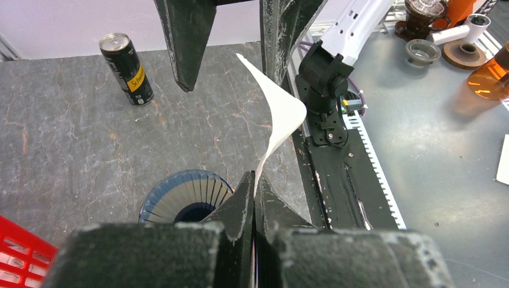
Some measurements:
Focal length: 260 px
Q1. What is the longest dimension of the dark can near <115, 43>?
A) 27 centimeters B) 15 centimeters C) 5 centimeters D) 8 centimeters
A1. B)

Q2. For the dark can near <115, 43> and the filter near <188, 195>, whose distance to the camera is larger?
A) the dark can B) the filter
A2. A)

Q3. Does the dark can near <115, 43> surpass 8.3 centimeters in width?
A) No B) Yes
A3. A)

